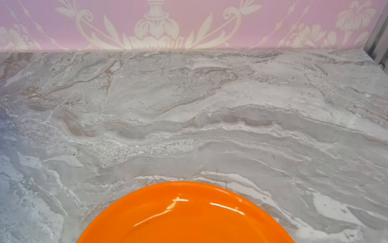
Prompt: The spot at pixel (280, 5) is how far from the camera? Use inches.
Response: 17.0 in

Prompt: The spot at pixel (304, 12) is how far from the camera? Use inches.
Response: 17.4 in

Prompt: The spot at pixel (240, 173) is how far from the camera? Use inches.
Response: 9.9 in

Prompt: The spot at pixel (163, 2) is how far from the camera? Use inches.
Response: 16.1 in

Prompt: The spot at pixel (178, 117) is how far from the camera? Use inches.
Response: 11.9 in

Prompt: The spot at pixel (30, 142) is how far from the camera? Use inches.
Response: 10.1 in

